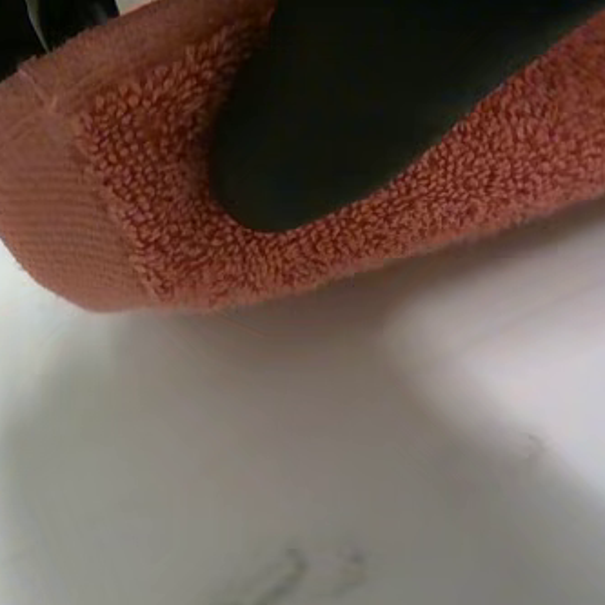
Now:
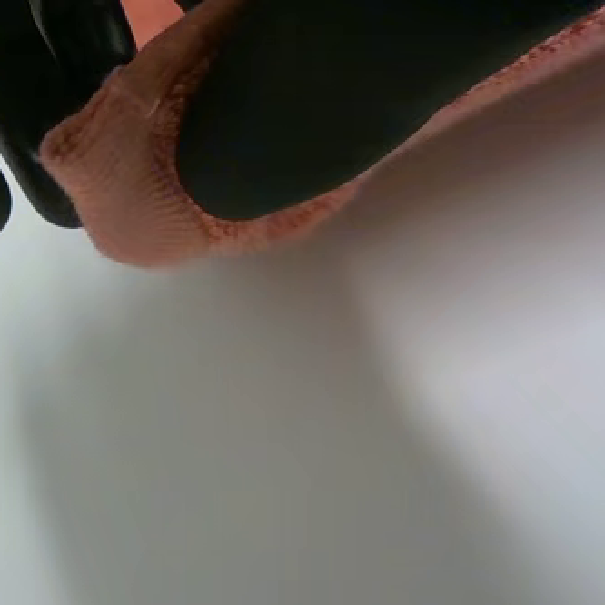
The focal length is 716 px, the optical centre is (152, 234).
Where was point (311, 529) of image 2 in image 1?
out of view
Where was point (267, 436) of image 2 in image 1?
out of view
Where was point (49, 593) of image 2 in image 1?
out of view
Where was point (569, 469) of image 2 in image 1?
out of view
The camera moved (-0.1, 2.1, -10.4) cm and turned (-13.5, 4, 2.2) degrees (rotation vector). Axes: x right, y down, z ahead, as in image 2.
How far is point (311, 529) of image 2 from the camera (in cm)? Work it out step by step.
Same point in image 1: out of view, so can't triangulate
Depth ≈ 16.3 cm
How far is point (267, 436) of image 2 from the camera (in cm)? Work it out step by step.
Same point in image 1: out of view, so can't triangulate
Depth ≈ 17.9 cm
